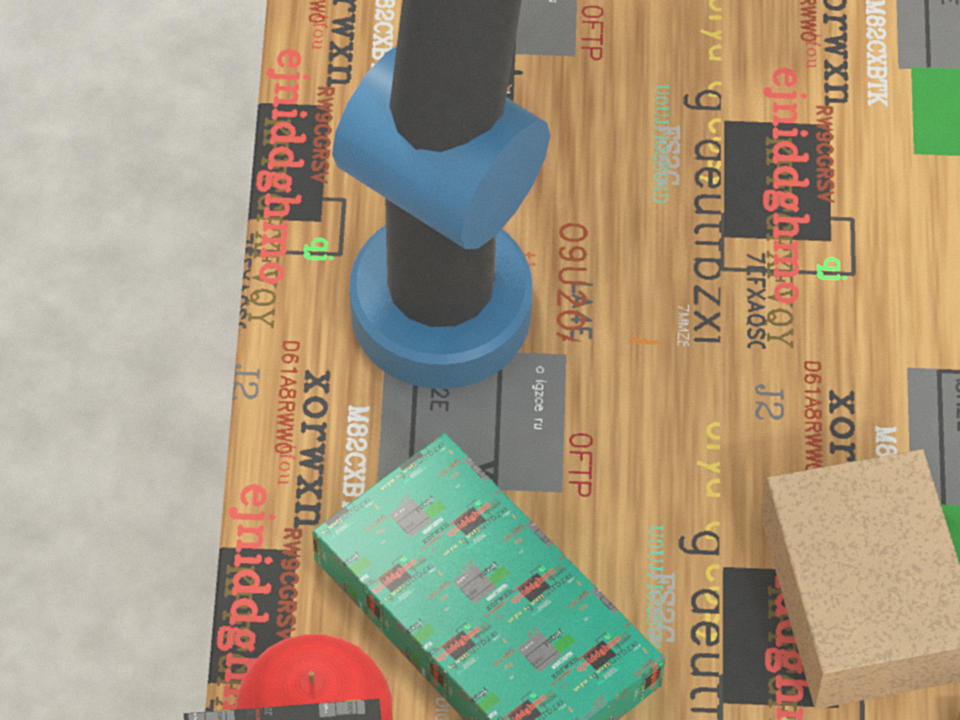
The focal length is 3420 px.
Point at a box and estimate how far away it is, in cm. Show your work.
Location: (866, 576)
Opposite edges: (845, 463), (889, 694)
Apparent size = √((889 − 845)² + (694 − 463)²) = 235 px
Actual size ≈ 12.6 cm
Distance = focal length × actual size ÷ apparent size = 3420 × 12.6 ÷ 235 = 183.4 cm
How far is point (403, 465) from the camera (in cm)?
184.6
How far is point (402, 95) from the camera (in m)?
1.732
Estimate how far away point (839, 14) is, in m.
2.045
